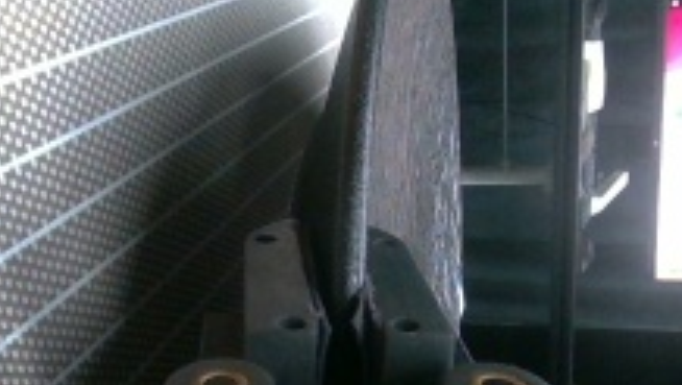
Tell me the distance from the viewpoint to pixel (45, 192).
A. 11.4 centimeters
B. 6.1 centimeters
A

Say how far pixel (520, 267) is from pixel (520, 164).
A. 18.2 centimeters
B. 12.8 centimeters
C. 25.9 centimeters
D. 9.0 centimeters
C

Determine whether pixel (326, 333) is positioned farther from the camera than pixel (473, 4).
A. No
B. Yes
A

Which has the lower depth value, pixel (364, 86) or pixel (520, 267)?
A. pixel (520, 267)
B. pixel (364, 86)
B

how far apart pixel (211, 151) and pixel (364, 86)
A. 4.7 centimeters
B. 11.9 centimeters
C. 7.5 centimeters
C

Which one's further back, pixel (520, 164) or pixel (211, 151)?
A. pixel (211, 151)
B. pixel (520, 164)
B

